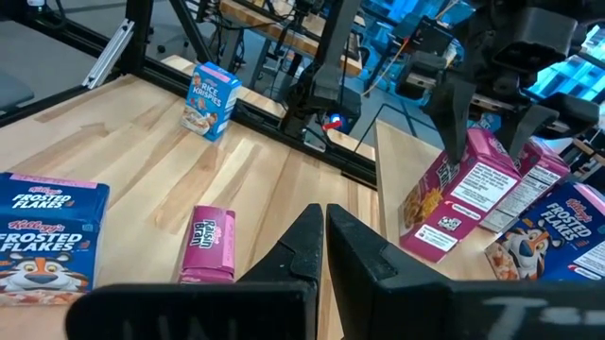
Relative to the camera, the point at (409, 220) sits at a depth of 13 inches.
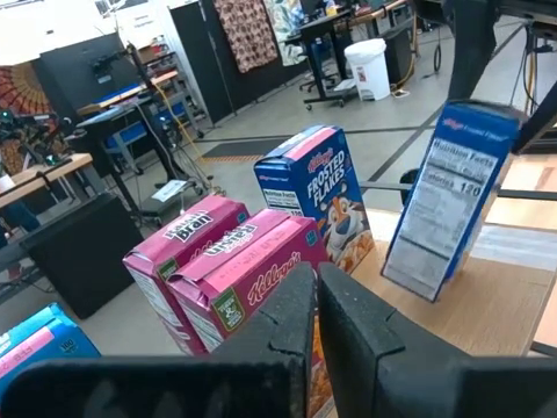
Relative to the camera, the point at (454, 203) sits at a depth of 9 inches.
